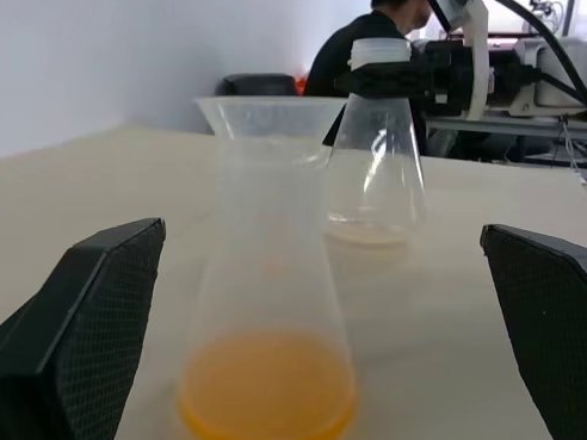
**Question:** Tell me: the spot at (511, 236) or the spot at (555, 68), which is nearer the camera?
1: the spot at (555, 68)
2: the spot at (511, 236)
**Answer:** 2

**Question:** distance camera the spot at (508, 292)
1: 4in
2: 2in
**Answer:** 1

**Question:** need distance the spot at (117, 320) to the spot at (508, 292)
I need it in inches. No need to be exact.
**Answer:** 3in.

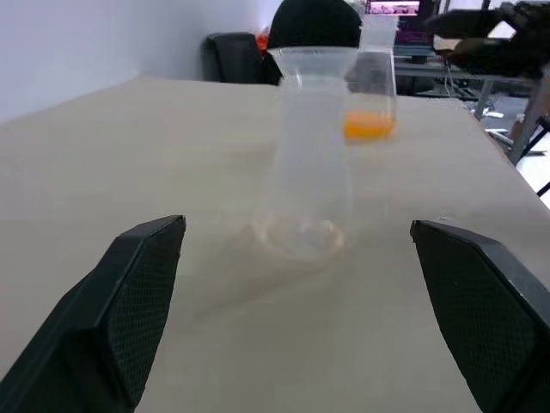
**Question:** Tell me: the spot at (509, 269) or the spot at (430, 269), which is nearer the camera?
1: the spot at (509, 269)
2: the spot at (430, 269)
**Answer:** 1

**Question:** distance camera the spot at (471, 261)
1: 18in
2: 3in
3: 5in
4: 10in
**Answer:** 2

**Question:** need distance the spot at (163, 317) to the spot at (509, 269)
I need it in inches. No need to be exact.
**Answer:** 3in.

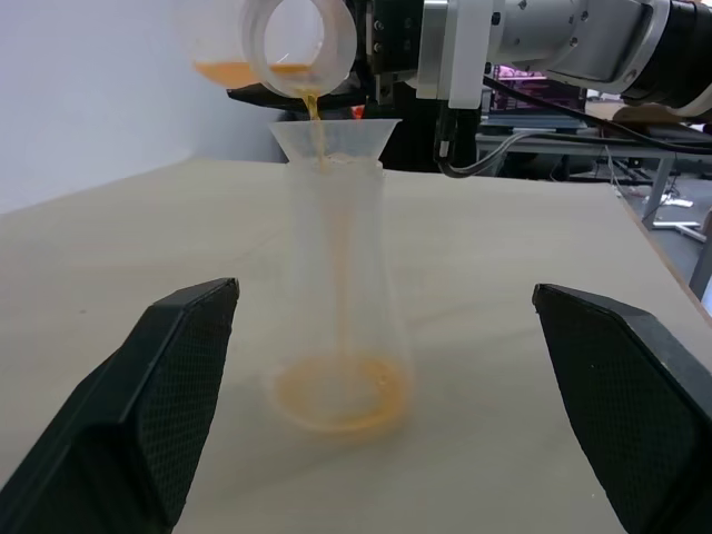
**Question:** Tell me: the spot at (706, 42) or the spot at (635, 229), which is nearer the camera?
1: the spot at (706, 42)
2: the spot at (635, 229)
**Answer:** 1

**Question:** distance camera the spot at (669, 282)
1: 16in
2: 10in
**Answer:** 1

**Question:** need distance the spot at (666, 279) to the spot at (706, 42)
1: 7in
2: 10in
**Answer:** 2

